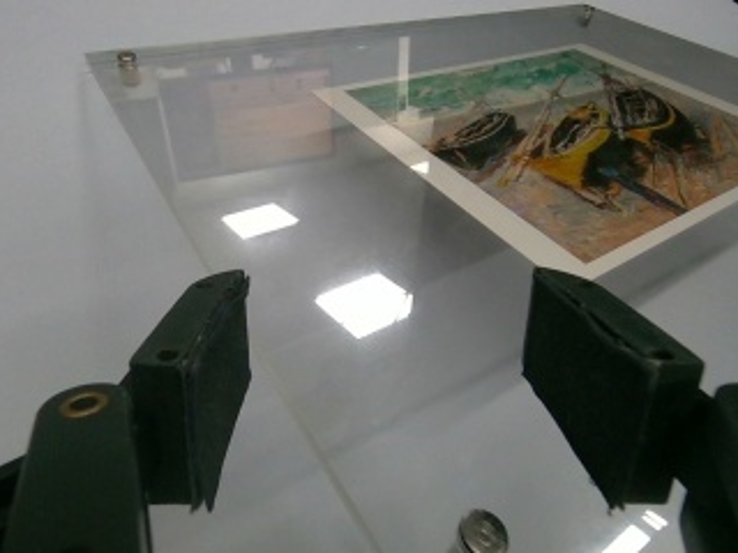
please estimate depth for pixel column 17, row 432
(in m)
0.125 m.
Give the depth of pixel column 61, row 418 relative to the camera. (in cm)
5.9 cm.
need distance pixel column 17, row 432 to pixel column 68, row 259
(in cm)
5.7 cm.
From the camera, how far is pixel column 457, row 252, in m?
0.204 m.
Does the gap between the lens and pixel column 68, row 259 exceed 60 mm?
Yes.
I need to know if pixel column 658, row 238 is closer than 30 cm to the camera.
Yes.
